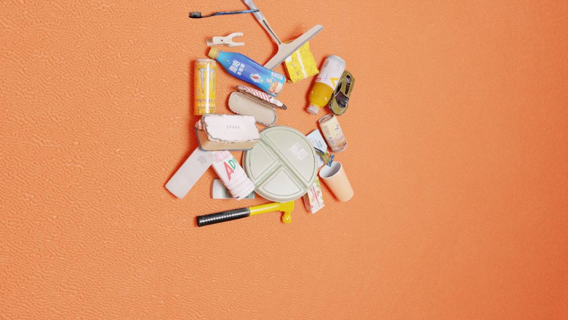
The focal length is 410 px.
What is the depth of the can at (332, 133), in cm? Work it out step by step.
Endpoints: (325, 115), (340, 151)
True span ≈ 12.6 cm
Apparent span = √((340 − 325)² + (151 − 115)²) = 39 px
Distance from the camera = focal length × true span ÷ apparent span = 410 × 12.6 ÷ 39 = 132.5 cm
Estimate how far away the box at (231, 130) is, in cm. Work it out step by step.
Endpoints: (195, 132), (258, 132)
True span ≈ 17.0 cm
Apparent span = 258 − 195 = 63 px
Distance from the camera = focal length × true span ÷ apparent span = 410 × 17.0 ÷ 63 = 110.6 cm
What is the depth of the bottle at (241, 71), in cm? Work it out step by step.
Endpoints: (209, 50), (282, 88)
True span ≈ 22.4 cm
Apparent span = √((282 − 209)² + (88 − 50)²) = 82 px
Distance from the camera = focal length × true span ÷ apparent span = 410 × 22.4 ÷ 82 = 112.0 cm
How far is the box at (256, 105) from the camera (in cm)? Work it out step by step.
Endpoints: (229, 96), (277, 116)
True span ≈ 14.6 cm
Apparent span = √((277 − 229)² + (116 − 96)²) = 52 px
Distance from the camera = focal length × true span ÷ apparent span = 410 × 14.6 ÷ 52 = 115.1 cm
